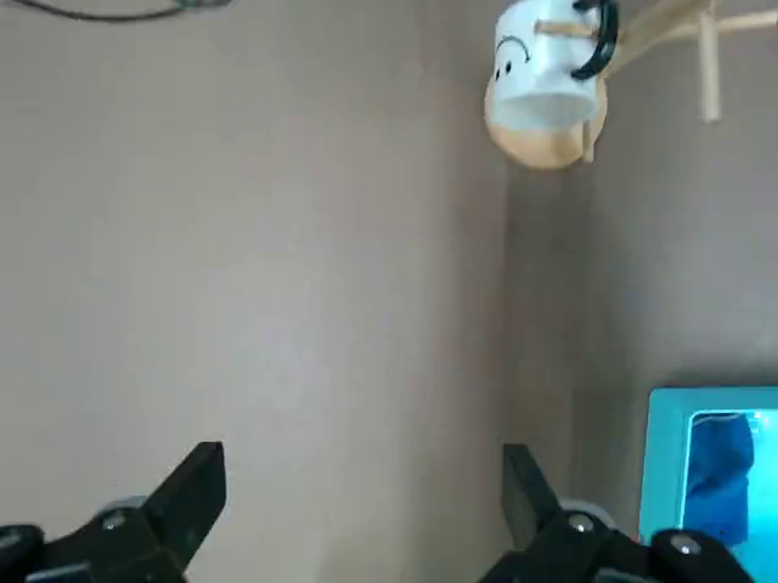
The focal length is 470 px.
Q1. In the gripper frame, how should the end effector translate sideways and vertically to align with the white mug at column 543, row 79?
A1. Move 12.7 cm right and 19.8 cm up.

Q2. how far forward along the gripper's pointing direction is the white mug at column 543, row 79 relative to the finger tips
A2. It's 25.2 cm.

